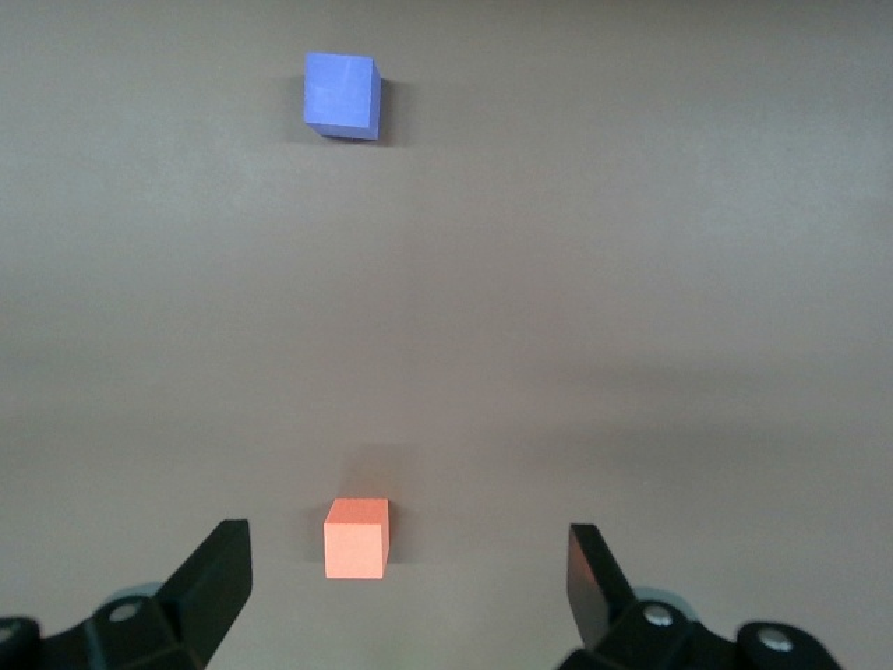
[request] The orange block @ (355, 529) doesn't move. Which direction in the frame, up or down, does the blue block @ (342, 84) have to travel to reach it?
[reply] down
[request] Does the orange block @ (355, 529) have a width above 8.9 cm? Reply YES or NO.
[reply] NO
